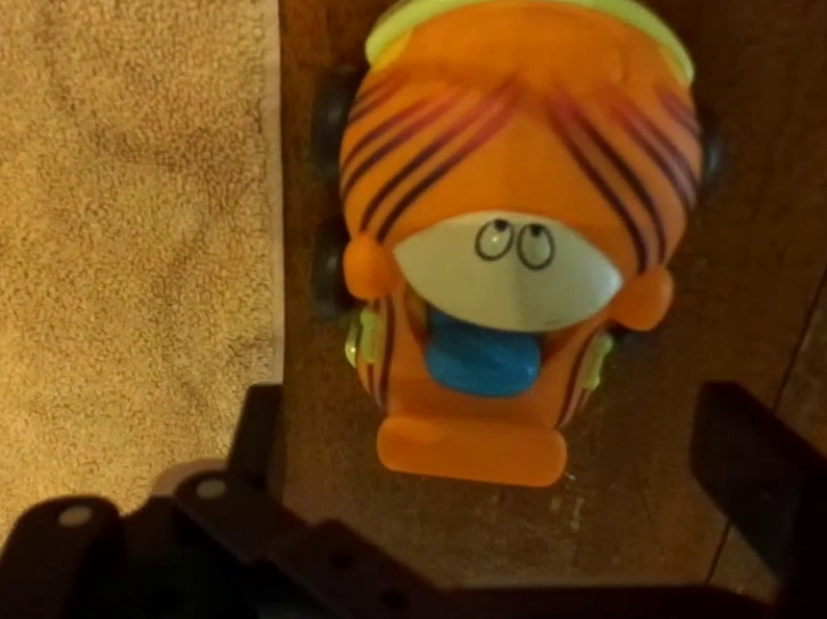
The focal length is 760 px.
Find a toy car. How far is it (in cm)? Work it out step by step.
Location: (522, 147)
Endpoints: (339, 203), (680, 239)
Apparent span = sqrt((680 - 339)**2 + (239 - 203)**2) = 343 px
Real span ~ 7.1 cm
Depth = focal length * real span / apparent span = 760 * 7.1 / 343 = 15.7 cm
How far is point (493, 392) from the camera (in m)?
0.17
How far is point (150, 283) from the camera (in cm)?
24.5
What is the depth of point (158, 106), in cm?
20.9
